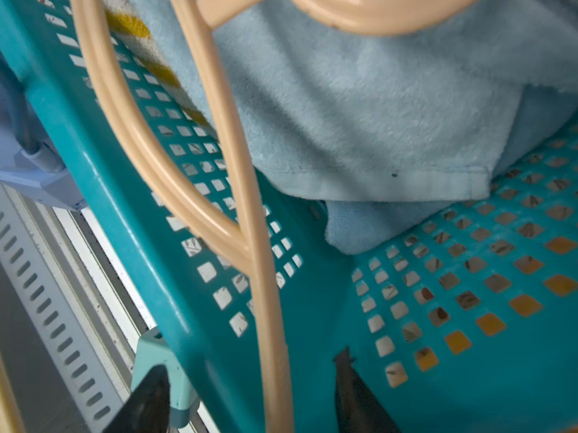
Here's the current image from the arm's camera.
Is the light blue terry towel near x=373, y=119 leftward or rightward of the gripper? right
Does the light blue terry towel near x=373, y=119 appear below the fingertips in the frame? no
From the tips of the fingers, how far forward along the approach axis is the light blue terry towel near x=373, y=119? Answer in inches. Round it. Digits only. 3
